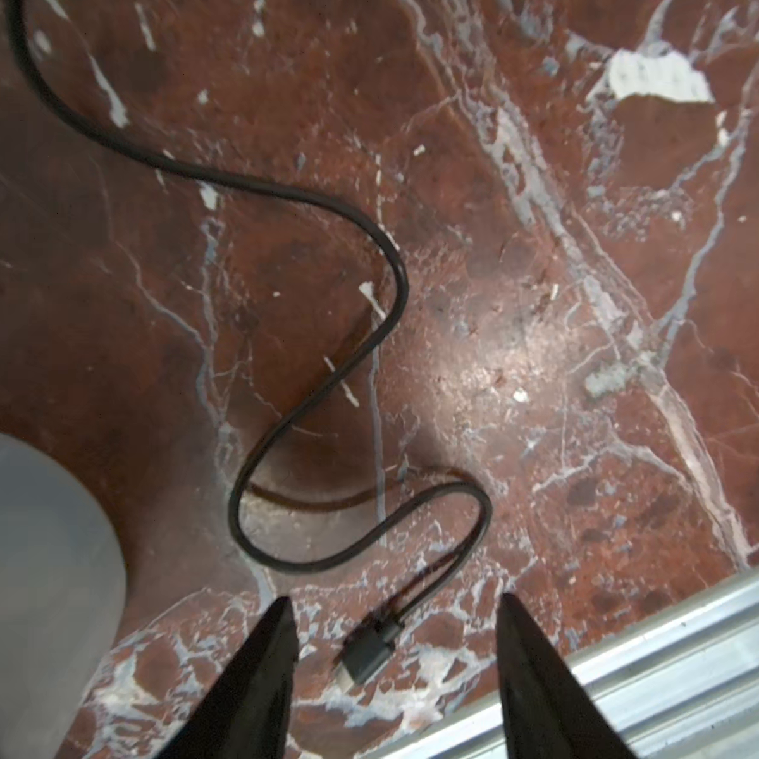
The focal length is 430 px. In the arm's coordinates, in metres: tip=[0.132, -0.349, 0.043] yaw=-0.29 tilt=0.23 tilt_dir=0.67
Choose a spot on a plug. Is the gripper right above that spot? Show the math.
Plug: pixel (369, 649)
Where the gripper would land: (375, 529)
Offset right in the image ≈ -0.003 m
Offset up in the image ≈ -0.036 m
Image right, in the arm's axes = (cos(yaw), sin(yaw)) = (cos(-0.29), sin(-0.29)) = (0.958, -0.286)
Image up, in the arm's axes = (-sin(yaw), cos(yaw)) = (0.286, 0.958)
Move = offset right × image right + offset up × image up = -0.003 × (0.958, -0.286) + (-0.036) × (0.286, 0.958) = (-0.013, -0.034) m
New position = tip + move = (0.132, -0.349) + (-0.013, -0.034) = (0.119, -0.383) m
Length of the move = √((-0.013)² + (-0.034)²) = 0.036 m
Lined up (within 0.02 m)? 0.036 ≥ 0.02, so no
